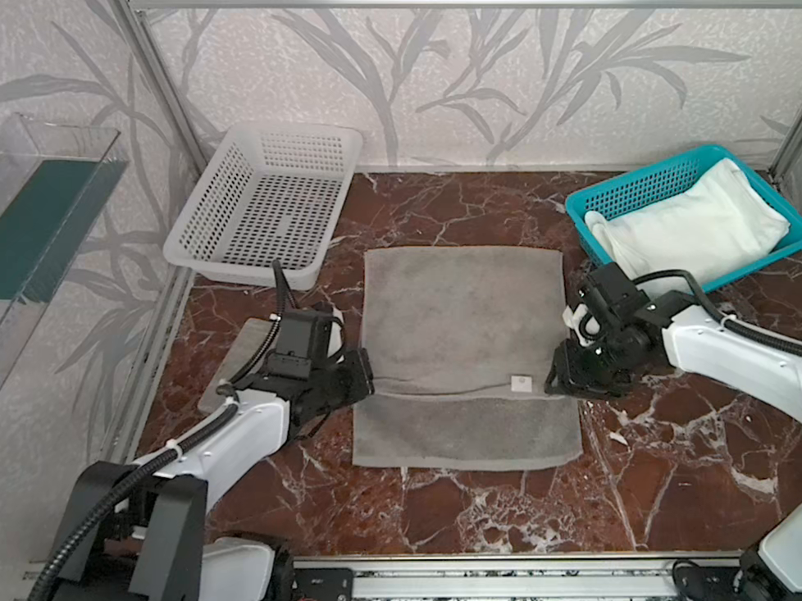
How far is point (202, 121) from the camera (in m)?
1.189
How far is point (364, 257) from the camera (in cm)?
106.4
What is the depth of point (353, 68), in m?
1.104
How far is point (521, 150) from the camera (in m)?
1.262
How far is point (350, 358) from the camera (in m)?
0.827
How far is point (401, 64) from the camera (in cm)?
110.2
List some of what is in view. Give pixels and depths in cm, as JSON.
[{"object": "grey folded towel", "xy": [458, 339], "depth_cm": 98.5}, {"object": "grey plastic basket", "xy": [271, 196], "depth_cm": 120.4}, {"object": "teal plastic basket", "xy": [651, 183], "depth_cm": 112.9}]
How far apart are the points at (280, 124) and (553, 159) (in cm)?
56.2
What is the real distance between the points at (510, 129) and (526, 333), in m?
0.434
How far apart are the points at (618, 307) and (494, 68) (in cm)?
55.9
